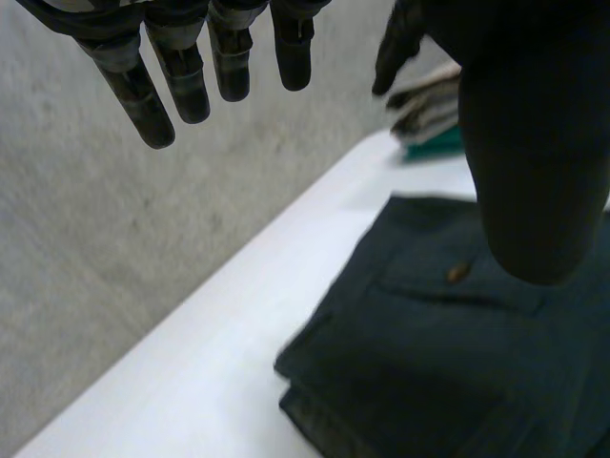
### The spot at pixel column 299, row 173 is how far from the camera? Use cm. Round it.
That's 79 cm.

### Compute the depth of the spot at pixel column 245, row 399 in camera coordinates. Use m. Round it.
0.34 m from the camera.

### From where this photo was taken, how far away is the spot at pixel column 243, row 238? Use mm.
I'd say 715 mm.

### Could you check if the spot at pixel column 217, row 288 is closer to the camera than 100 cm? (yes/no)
yes

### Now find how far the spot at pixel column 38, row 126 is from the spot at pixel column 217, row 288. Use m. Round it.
~0.34 m

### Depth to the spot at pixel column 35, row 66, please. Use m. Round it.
Close to 0.52 m.

